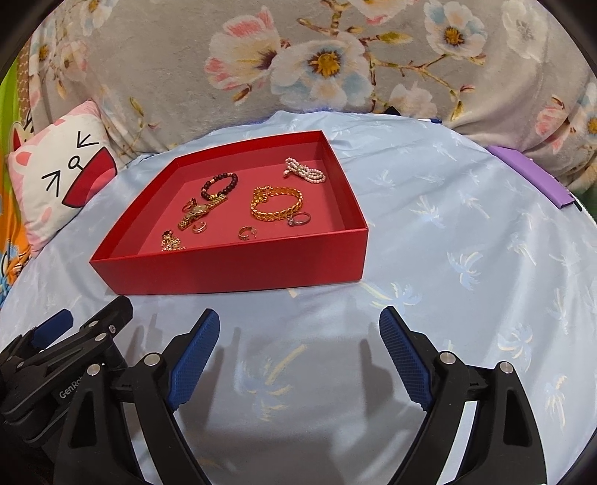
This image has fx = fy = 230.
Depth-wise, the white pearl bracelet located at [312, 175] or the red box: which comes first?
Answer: The red box.
